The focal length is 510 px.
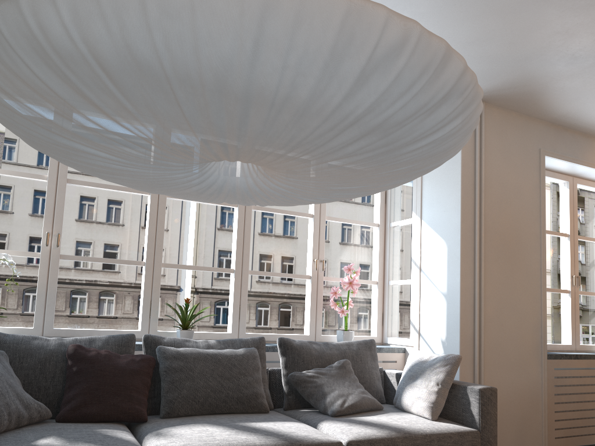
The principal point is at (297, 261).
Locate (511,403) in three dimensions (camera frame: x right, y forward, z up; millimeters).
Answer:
(1667, 4001, -1104)

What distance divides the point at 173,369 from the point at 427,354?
1697 millimetres

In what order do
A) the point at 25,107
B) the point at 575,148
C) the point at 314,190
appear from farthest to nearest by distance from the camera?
the point at 575,148
the point at 314,190
the point at 25,107

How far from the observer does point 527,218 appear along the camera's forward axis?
4.25m

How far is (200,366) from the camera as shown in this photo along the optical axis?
10.1 ft

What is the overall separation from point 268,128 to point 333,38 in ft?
0.90

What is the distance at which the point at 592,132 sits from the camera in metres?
4.61

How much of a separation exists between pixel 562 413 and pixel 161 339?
3.30 m

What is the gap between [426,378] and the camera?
131 inches

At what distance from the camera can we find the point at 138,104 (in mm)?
1130

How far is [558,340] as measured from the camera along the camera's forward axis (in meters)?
45.0

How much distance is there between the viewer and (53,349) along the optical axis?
2.86 meters

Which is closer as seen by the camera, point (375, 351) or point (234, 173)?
point (234, 173)

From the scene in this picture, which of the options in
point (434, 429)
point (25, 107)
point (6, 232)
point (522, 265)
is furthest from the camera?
point (6, 232)

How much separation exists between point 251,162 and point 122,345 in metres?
1.99

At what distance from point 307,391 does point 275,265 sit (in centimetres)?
5091

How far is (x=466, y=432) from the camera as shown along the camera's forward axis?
3031 mm

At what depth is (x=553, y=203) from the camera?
4714cm

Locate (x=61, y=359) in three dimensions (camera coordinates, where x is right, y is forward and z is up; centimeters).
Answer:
(-130, 284, -54)

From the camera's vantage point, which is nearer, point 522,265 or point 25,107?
point 25,107

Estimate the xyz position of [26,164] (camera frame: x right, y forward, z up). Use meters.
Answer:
(-28.83, 54.66, 10.32)

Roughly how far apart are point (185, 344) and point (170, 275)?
179ft

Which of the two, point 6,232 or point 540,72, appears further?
point 6,232
